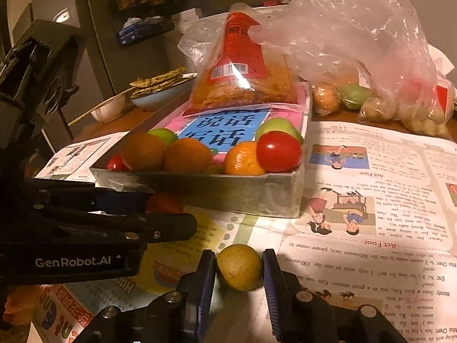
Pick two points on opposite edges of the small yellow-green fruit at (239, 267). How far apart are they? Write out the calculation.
Real span ≈ 2.6 cm
Edge pixels: (239, 243), (240, 291)
Span in the image = √((240 - 239)² + (291 - 243)²) = 48 px
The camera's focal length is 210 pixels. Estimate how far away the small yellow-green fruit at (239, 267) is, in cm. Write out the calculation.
Distance = focal length · real span / span in the image = 210 · 2.6 / 48 = 11.4 cm
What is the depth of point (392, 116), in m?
0.226
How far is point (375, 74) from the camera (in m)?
0.209
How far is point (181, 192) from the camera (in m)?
0.168
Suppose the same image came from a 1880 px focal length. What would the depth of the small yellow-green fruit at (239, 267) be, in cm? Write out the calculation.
Distance = focal length · real span / span in the image = 1880 · 2.6 / 48 = 101.8 cm
